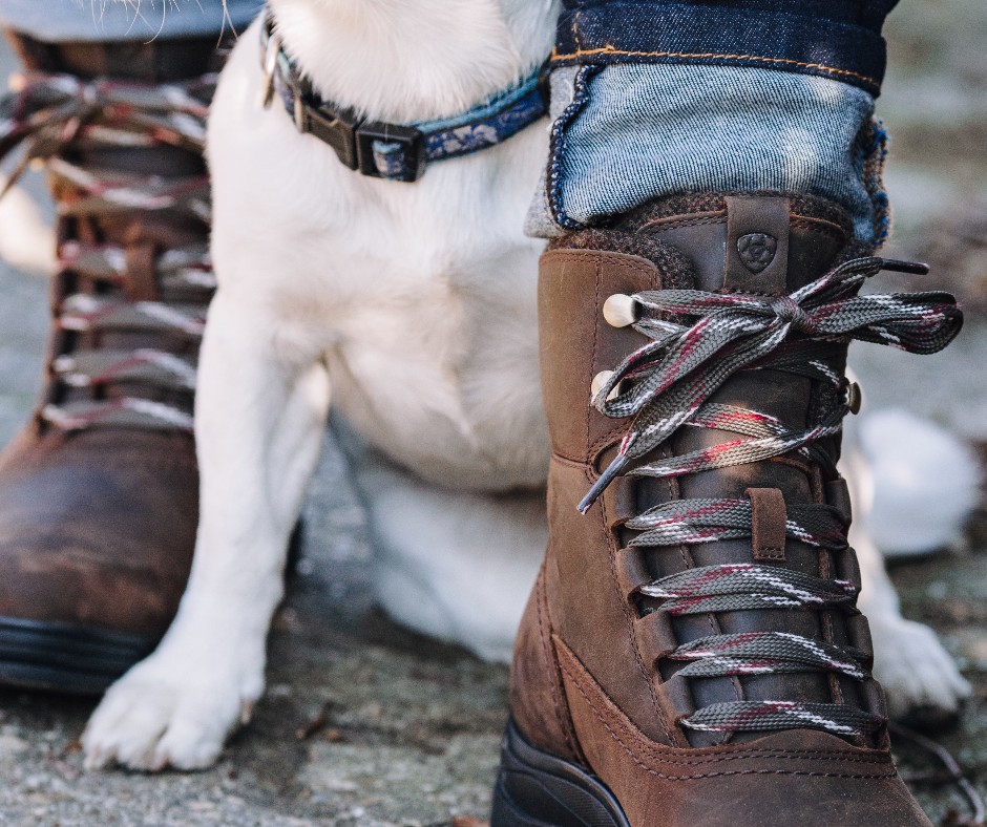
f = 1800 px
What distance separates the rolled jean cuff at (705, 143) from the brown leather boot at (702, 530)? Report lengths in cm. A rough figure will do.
16
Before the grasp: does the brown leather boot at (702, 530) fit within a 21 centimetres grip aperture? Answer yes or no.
Yes.
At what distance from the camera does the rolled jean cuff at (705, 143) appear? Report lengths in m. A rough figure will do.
0.74
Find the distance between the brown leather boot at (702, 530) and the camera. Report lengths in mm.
728
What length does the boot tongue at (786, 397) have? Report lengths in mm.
220
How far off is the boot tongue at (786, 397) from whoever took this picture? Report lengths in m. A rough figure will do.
0.74
